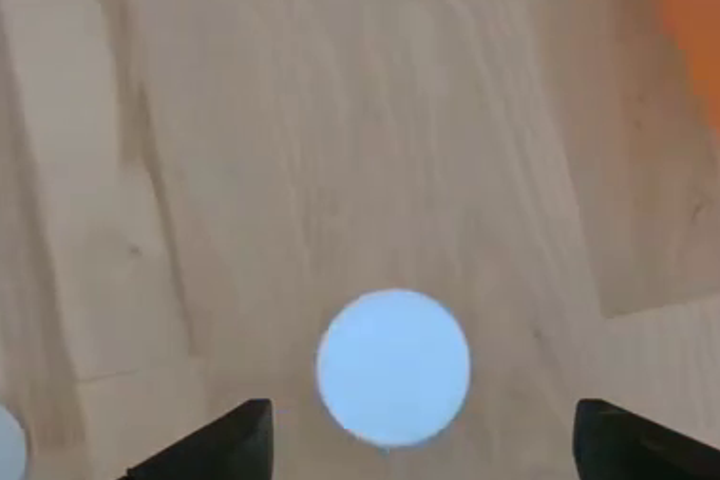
Question: Is the round cap at pixel 394,346 less than 8 centimeters from where the fingers end? Answer yes or no.
Answer: yes

